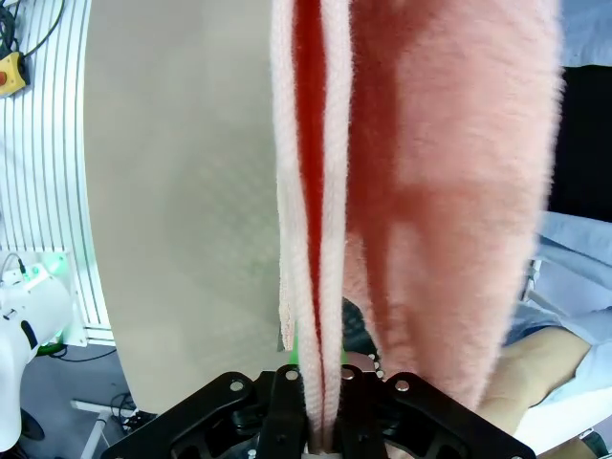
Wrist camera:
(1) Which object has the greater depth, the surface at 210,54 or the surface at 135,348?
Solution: The surface at 135,348
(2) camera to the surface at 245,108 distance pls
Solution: 46.2 centimetres
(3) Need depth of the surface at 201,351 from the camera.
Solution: 56.7 centimetres
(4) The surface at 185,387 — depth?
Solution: 58.8 centimetres
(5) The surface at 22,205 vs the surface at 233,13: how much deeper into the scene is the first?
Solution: 16.0 centimetres
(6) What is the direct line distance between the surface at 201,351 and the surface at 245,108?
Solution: 41.0 centimetres
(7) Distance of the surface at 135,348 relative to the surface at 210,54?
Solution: 51.0 centimetres
